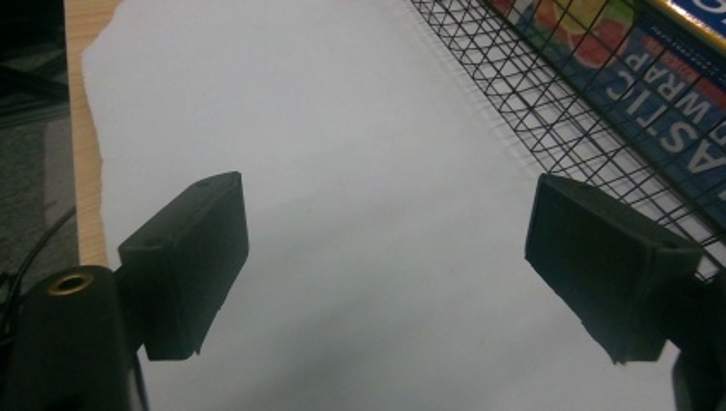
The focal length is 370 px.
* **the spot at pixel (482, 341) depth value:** 13.0 centimetres
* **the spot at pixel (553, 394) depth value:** 12.2 centimetres
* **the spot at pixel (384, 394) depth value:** 11.9 centimetres
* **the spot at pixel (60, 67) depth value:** 109.1 centimetres
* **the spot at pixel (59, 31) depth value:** 115.8 centimetres
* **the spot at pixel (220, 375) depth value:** 11.9 centimetres
